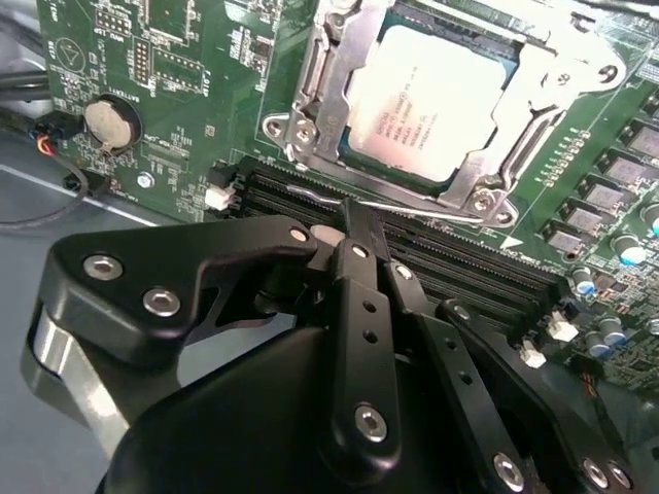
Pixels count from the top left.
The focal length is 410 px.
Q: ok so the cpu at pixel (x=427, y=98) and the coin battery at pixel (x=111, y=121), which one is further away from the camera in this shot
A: The coin battery lies farther out.
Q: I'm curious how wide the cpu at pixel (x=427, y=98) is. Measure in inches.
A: Maybe 1.9 in.
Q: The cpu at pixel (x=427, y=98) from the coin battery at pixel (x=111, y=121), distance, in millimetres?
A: About 125 mm apart.
